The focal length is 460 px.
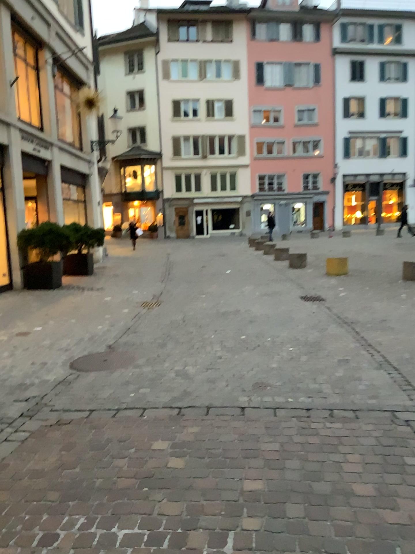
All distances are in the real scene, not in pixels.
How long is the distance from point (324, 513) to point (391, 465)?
23.8 inches

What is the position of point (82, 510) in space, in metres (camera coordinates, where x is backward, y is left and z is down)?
(-2.18, 0.59, 1.14)

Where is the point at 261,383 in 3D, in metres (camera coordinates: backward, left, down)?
(-3.74, -0.45, 0.91)

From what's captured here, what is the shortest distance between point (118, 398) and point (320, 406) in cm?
153

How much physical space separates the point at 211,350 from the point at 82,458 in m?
2.24

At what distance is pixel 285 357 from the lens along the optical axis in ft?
14.5

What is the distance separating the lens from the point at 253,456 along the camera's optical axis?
2590 mm

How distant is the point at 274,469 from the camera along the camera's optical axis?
2.44 metres

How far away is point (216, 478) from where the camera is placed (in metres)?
2.38

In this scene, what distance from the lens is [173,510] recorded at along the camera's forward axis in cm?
212

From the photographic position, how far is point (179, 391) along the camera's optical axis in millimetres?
3650

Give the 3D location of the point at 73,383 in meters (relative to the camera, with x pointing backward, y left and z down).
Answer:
(-4.01, 1.17, 0.98)

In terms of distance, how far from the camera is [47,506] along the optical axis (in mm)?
2236

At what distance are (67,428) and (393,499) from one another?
6.71 ft

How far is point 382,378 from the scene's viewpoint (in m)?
3.77

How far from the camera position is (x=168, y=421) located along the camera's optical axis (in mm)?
3094
